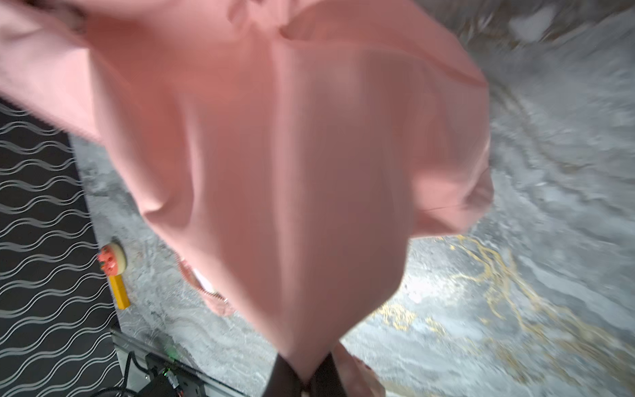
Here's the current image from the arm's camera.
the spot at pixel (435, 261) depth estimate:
209 mm.
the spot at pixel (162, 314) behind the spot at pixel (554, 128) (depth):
301 mm.
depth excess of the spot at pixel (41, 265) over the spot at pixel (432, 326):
280 mm.
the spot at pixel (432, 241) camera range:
207 mm.
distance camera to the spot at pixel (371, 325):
250 mm.
